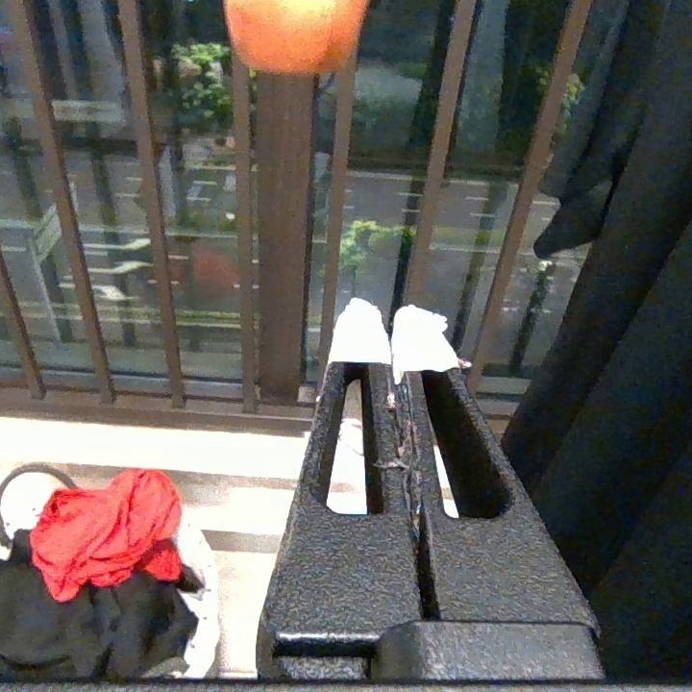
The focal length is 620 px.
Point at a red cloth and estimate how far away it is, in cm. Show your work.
Location: (107, 527)
Edges: (32, 547), (179, 520)
Apparent size = sqrt((179 - 32)^2 + (547 - 520)^2) = 149 px
Actual size ≈ 20.4 cm
Depth = focal length * actual size / apparent size = 620 * 20.4 / 149 = 84.9 cm
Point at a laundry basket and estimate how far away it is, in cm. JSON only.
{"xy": [26, 488], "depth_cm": 96.8}
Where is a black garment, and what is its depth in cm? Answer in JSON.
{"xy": [30, 637], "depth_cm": 80.7}
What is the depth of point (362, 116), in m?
0.807
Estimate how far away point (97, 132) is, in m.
0.855
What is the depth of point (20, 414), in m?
1.183
